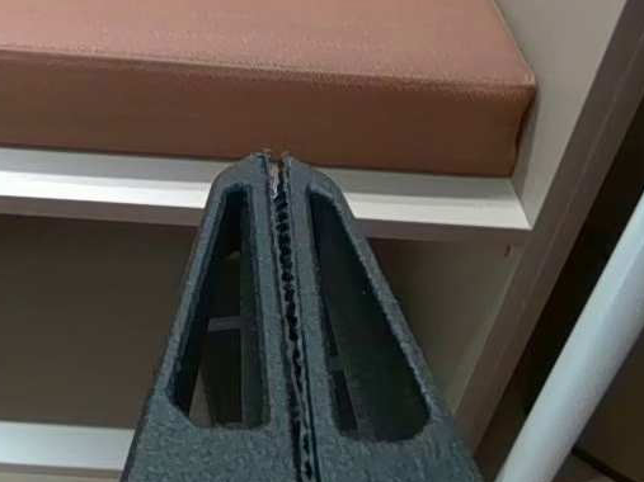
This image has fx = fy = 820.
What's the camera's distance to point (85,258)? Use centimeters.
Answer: 101.1 cm
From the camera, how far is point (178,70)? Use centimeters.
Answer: 57.8 cm
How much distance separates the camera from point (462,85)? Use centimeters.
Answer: 61.7 cm
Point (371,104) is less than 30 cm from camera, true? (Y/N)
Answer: N
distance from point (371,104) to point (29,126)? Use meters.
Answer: 0.256 m
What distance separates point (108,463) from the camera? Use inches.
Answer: 32.6 in
